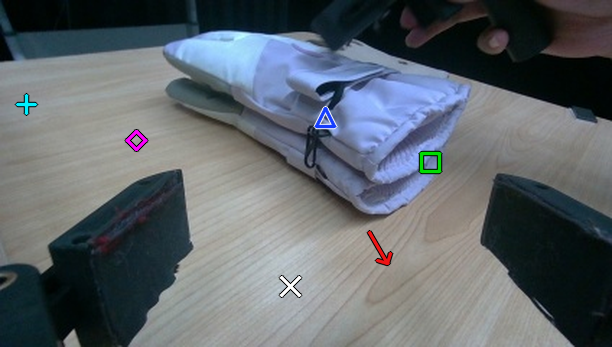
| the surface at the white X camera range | 15.0 cm. |
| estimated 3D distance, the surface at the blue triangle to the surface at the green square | 8.7 cm. |
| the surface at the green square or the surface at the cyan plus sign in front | The surface at the green square. |
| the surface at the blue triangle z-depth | 18.6 cm. |
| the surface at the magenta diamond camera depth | 24.7 cm. |
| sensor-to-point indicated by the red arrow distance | 16.7 cm. |
